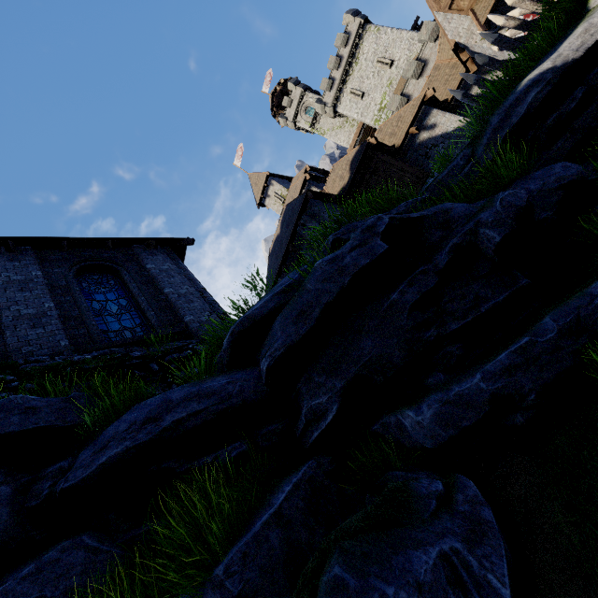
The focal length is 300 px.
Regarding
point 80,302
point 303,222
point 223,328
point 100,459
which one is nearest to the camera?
point 100,459

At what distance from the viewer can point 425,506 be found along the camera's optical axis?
2637mm

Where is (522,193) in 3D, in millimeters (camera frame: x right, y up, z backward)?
(3508, 1648, -4688)

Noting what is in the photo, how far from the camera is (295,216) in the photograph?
1516 centimetres

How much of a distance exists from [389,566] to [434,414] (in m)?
1.77

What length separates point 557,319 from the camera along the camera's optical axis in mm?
3658

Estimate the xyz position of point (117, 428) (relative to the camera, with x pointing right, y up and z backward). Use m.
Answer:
(-2.53, -1.80, -4.16)

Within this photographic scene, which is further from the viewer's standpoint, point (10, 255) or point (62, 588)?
point (10, 255)

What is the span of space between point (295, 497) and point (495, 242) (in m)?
4.30

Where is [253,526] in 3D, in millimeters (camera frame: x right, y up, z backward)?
(-471, -2365, -3107)

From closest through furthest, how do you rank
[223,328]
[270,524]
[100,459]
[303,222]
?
[270,524], [100,459], [223,328], [303,222]

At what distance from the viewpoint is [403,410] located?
12.1 ft

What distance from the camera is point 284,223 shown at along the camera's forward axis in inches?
676

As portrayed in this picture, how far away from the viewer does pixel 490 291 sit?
14.1ft

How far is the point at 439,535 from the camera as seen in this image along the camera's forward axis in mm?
2268

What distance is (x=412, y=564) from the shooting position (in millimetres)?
2029

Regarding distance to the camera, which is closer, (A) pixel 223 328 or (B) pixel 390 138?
(A) pixel 223 328

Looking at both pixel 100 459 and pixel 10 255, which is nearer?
pixel 100 459

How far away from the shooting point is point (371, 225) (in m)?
4.41

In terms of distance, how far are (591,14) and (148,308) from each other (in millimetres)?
12263

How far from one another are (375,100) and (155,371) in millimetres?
43469

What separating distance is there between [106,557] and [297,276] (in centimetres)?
464

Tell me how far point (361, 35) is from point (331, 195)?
37.0 meters
